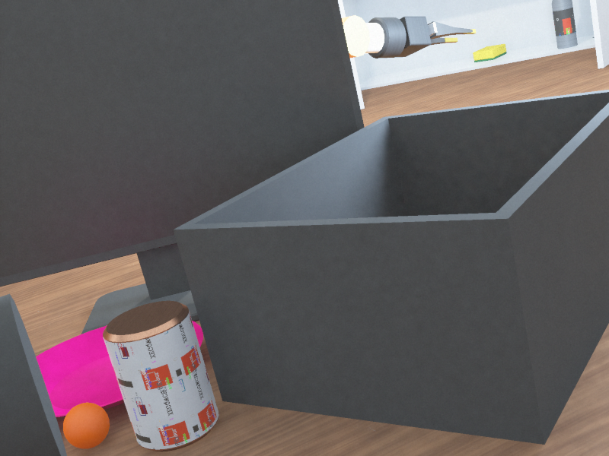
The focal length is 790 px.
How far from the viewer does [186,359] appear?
0.652 metres

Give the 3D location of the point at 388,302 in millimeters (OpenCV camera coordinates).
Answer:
(62, 55, 583)

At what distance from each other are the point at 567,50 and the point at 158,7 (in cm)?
177.3

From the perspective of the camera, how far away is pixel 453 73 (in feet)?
8.236

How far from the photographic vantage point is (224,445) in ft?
2.136

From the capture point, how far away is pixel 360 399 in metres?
0.634

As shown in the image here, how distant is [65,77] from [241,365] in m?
0.441

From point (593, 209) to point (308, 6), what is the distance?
1.421ft

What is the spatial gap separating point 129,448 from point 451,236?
0.347 m

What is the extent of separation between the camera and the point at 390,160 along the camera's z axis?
975 mm

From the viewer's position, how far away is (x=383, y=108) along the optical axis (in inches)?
84.89

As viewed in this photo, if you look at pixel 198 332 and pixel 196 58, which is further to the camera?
pixel 196 58

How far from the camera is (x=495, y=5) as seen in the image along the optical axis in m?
2.636

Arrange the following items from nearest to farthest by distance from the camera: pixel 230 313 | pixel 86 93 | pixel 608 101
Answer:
1. pixel 230 313
2. pixel 608 101
3. pixel 86 93

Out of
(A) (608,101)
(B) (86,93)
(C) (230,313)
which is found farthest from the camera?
(B) (86,93)

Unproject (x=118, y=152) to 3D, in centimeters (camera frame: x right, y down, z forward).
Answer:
(-22.6, -9.2, 95.6)

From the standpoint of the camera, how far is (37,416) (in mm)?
393

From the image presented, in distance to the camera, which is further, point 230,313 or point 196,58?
point 196,58

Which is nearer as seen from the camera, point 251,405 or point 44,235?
point 251,405

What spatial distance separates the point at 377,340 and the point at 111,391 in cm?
32.4

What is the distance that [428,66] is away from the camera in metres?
2.769

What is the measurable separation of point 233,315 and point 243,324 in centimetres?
1.2

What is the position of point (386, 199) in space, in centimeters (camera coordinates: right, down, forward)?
(10.0, -3.5, 96.3)
